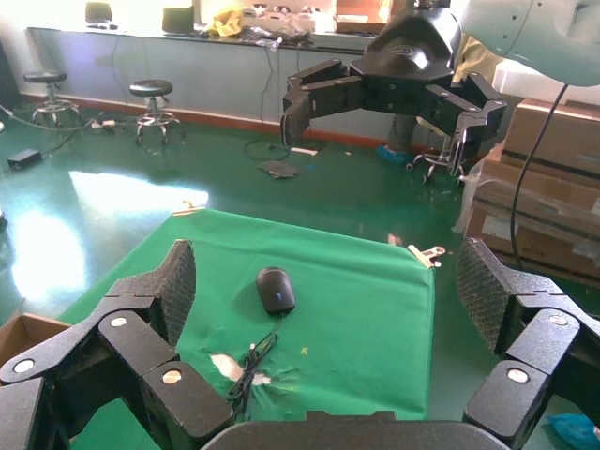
Q: Distance from point 256,380 to the black mouse at 276,289? Report lengths in inches. Roughly is fine.
A: 7 inches.
Q: Distance from point 377,343 to point 398,303? Report lengths in inches. Roughly is fine.
A: 4 inches.
Q: Distance from point 309,334 to point 219,261? Report lengths in inches. Roughly is fine.
A: 10 inches.
Q: Distance from point 239,368 to point 517,398? Report lengths in inches. Roughly is fine.
A: 23 inches.
Q: Can you tell how far point 309,334 is from the camera? Report lengths in inches. Roughly is fine.
A: 27 inches.
Q: I need to know which is nearer the camera, point 517,398 or the black mouse at 276,289.
A: Point 517,398.
Q: farther from camera: point 377,343 or point 219,261?
A: Point 219,261.
Q: Is point 398,303 or is point 256,380 the farther one from the camera?
A: Point 398,303.
